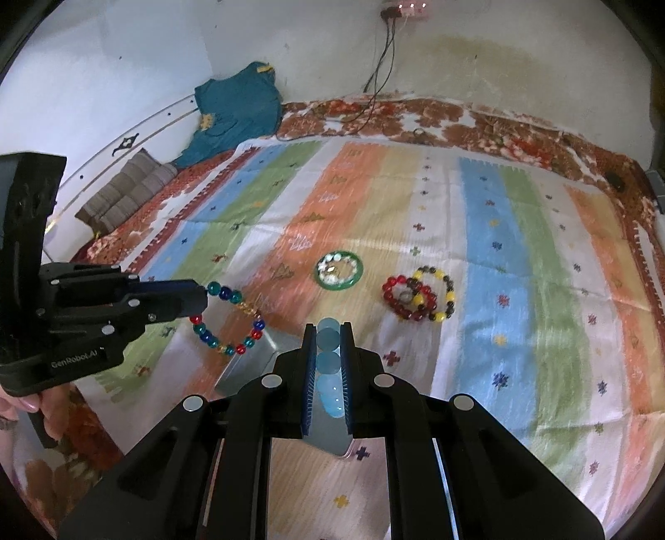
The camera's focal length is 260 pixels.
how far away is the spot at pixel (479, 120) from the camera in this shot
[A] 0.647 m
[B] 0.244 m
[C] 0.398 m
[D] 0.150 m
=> [A]
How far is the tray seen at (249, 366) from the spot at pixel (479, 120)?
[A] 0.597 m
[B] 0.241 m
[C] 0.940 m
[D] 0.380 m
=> [C]
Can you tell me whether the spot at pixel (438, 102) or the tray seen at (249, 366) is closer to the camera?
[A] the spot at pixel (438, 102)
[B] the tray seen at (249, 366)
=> [B]
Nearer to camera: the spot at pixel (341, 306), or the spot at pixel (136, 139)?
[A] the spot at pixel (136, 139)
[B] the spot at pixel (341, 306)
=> [B]
